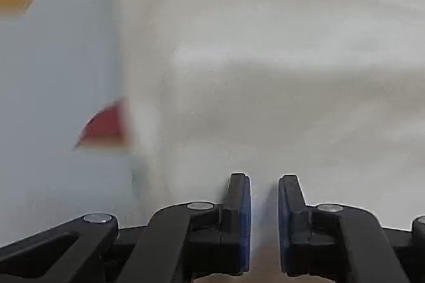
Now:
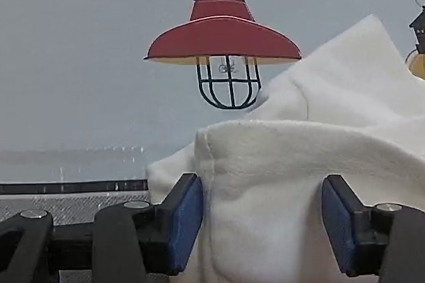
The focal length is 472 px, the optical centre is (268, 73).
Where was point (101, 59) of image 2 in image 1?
[29, 144]
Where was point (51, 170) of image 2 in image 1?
out of view
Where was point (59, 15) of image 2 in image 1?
out of view
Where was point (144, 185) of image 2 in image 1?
out of view
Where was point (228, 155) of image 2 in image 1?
out of view
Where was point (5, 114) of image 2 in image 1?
out of view
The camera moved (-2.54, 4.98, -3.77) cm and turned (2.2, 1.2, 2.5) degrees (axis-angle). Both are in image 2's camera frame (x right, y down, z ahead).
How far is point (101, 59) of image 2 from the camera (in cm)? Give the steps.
Same point in image 1: (29, 144)
Lens distortion: too large to triangulate
Estimated depth ~ 22.1 cm
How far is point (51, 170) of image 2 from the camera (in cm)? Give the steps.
Same point in image 1: out of view, so can't triangulate
Estimated depth ~ 19.0 cm
